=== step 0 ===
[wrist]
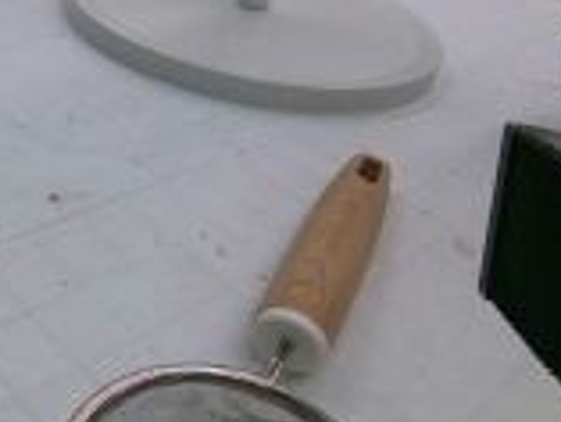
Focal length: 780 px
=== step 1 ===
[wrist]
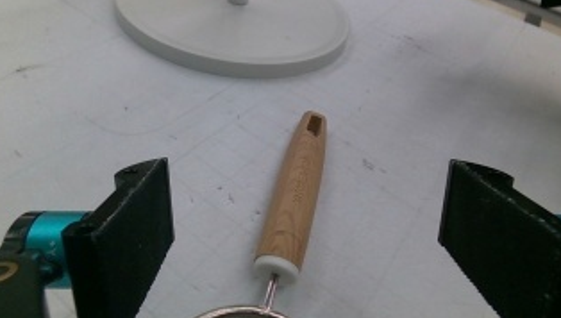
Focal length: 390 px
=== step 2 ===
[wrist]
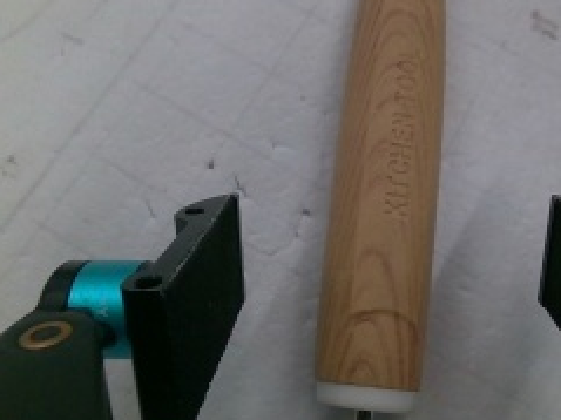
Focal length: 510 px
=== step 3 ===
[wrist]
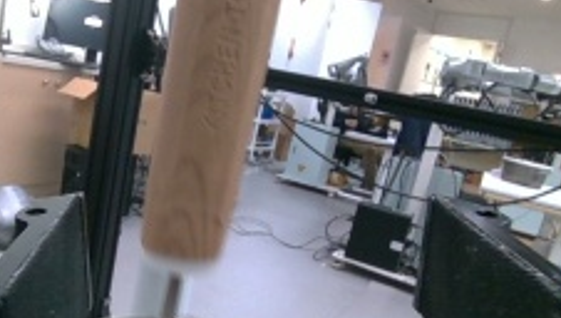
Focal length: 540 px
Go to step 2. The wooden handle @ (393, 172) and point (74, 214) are 0.073 m apart.
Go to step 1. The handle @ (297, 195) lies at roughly 0.196 m from the camera.
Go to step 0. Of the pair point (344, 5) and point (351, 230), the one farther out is point (344, 5).
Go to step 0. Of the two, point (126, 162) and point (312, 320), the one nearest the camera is point (312, 320).
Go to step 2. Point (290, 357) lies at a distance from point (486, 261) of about 0.051 m.
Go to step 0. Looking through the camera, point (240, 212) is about 0.285 m away.
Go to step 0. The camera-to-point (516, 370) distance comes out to 0.253 m.
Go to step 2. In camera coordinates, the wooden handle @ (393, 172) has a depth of 0.103 m.
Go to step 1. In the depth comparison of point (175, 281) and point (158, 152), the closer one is point (175, 281).
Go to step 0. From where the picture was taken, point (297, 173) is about 0.318 m away.
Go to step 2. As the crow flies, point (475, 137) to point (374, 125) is 0.034 m.
